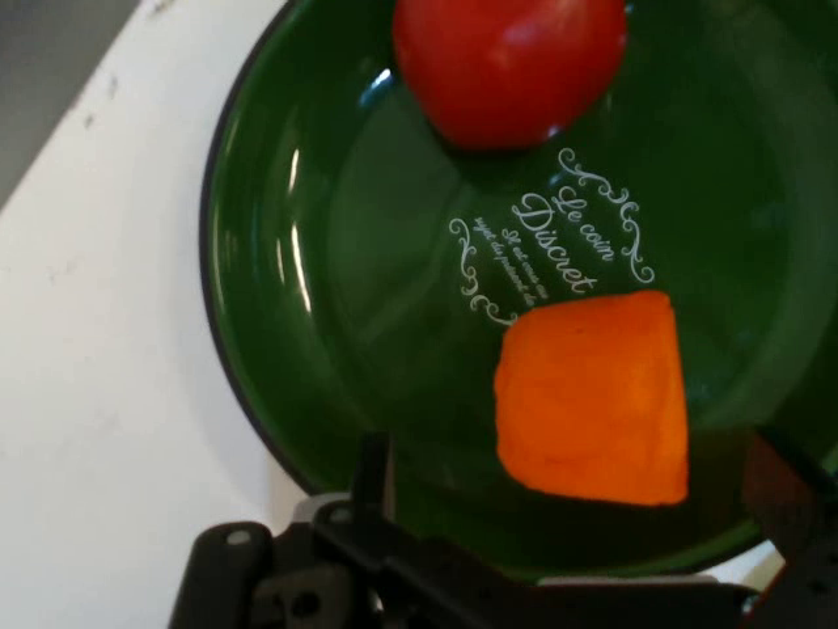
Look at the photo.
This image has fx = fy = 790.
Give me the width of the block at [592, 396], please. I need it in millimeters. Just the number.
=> 50
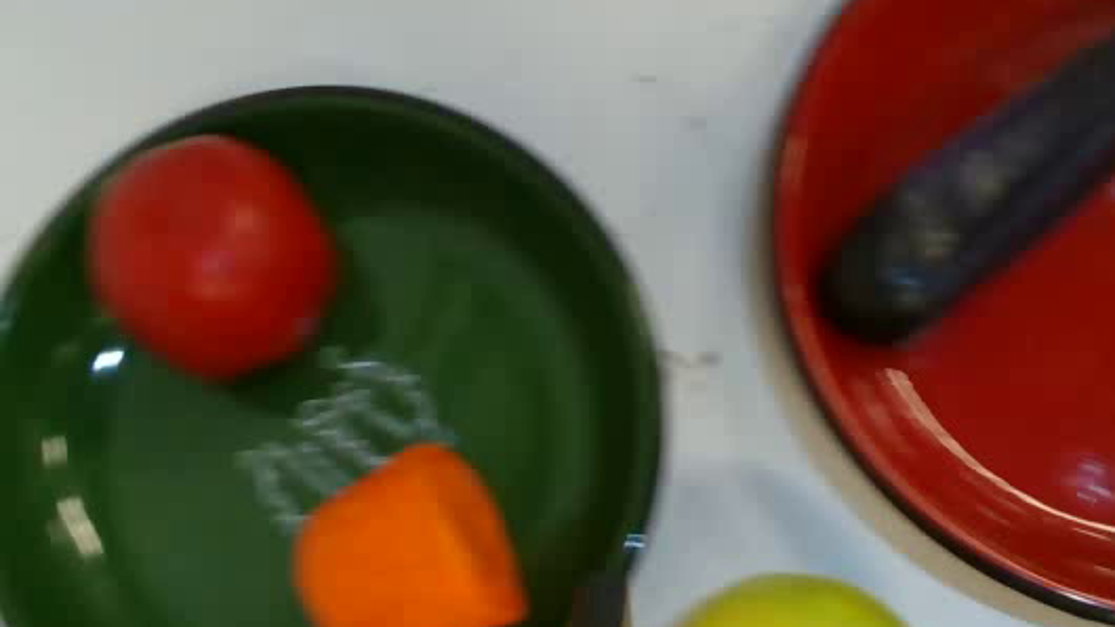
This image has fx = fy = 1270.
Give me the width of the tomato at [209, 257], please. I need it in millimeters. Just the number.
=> 69
